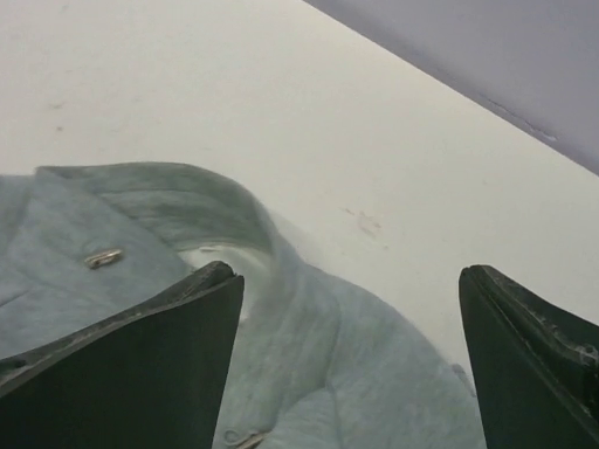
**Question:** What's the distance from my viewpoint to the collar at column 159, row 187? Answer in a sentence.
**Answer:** Measured from the camera, the collar at column 159, row 187 is 40.4 centimeters away.

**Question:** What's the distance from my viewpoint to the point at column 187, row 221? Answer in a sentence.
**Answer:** Measured from the camera, the point at column 187, row 221 is 41.4 centimeters away.

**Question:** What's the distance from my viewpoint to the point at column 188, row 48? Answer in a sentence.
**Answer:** Measured from the camera, the point at column 188, row 48 is 54.9 centimeters away.

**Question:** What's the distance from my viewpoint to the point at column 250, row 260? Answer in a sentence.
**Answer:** Measured from the camera, the point at column 250, row 260 is 41.8 centimeters away.

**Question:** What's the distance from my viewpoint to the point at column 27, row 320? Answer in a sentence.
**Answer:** Measured from the camera, the point at column 27, row 320 is 33.4 centimeters away.

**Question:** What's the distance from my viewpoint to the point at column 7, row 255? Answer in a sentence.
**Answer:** Measured from the camera, the point at column 7, row 255 is 36.4 centimeters away.

